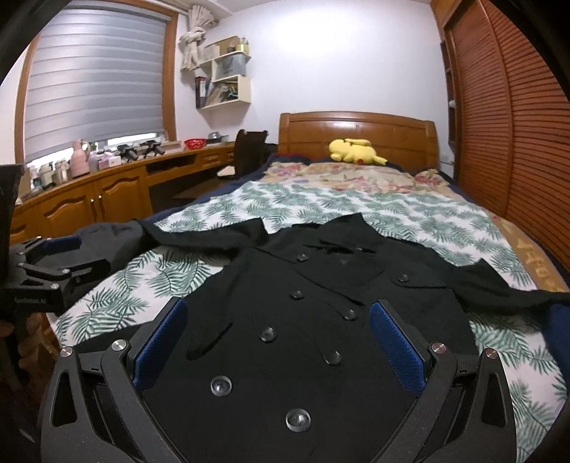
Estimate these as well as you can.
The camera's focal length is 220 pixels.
(1) the depth at pixel (418, 81)? Round it.
Solution: around 130 cm
(2) Distance of the black coat seen at (314, 321) from the lens? Round it.
Solution: around 29 cm
(3) Along the viewing direction, how far away is pixel (145, 223)? Round it.
Solution: around 52 cm
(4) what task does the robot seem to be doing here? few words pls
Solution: Probably handling or folding a garment
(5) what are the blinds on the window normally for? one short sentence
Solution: They control how much light comes in and give privacy.
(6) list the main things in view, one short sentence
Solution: A bed with a leafy-patterned cover, a black buttoned garment, a yellow plush toy, a wooden headboard, wooden cabinets, wall shelves, a window with blinds and black gripper parts.
